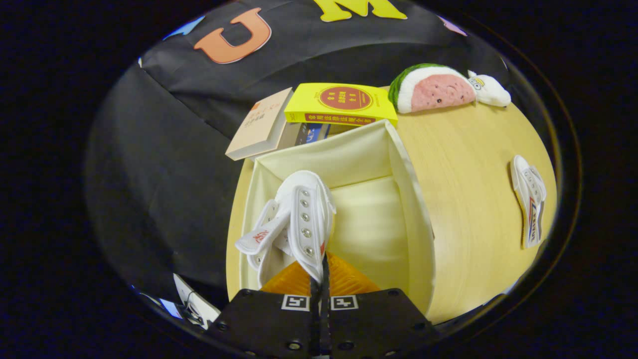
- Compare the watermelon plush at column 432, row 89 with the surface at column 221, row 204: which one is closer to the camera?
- The watermelon plush at column 432, row 89, by the look of it.
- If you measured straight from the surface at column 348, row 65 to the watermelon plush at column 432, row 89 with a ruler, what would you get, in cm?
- Around 35 cm.
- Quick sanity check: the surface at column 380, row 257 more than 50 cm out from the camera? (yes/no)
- no
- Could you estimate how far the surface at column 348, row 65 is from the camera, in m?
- About 0.43 m.
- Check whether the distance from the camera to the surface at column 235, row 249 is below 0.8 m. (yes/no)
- yes
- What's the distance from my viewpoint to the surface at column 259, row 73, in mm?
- 452 mm from the camera.
